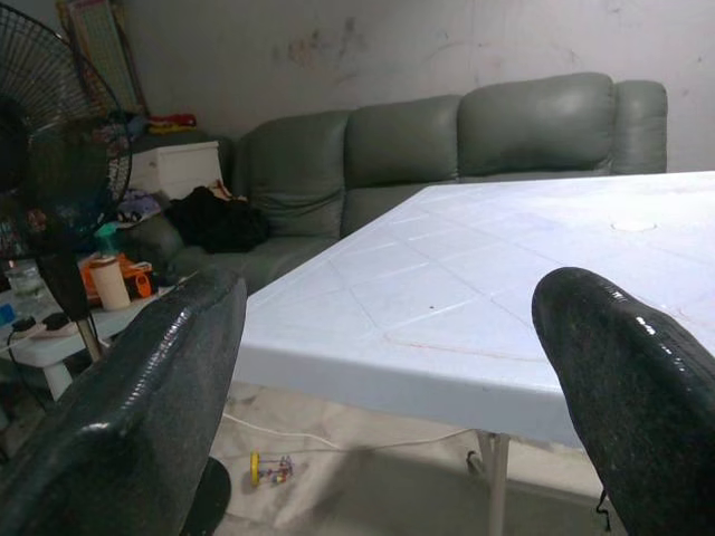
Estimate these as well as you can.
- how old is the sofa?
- can't tell from the photo
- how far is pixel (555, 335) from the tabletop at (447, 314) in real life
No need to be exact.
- 290 mm
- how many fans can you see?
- there's one fan, over on the left.
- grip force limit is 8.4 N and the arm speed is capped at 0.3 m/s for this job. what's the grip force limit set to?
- the grip force limit is 8.4 N.
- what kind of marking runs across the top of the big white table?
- crisscrossing diagonal lines
